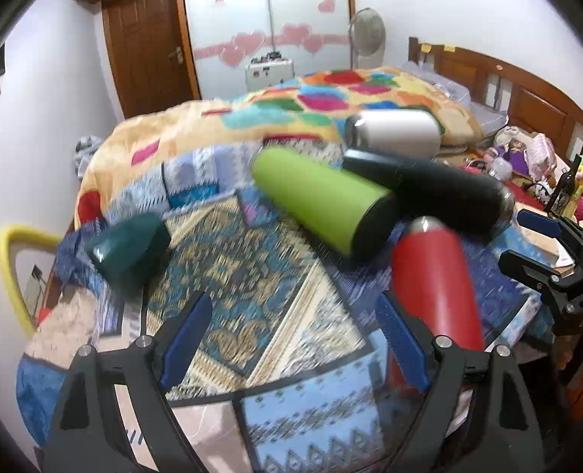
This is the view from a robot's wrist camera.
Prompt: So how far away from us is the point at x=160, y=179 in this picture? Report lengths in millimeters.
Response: 422 mm from the camera.

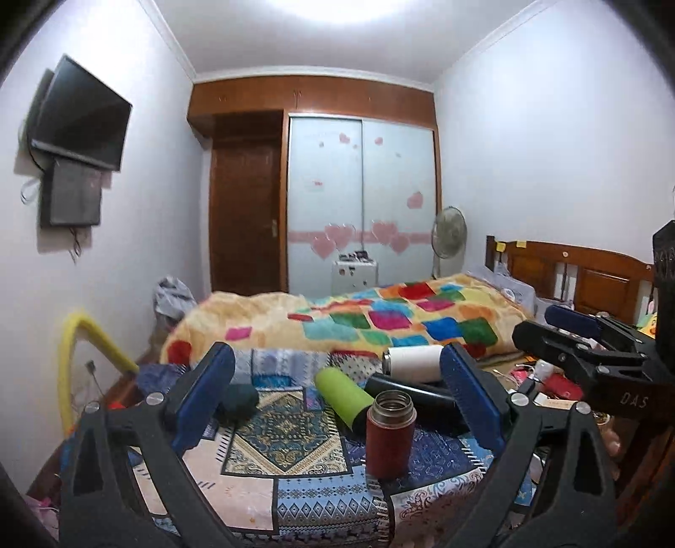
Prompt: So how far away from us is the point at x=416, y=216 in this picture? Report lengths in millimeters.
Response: 2422 mm from the camera.

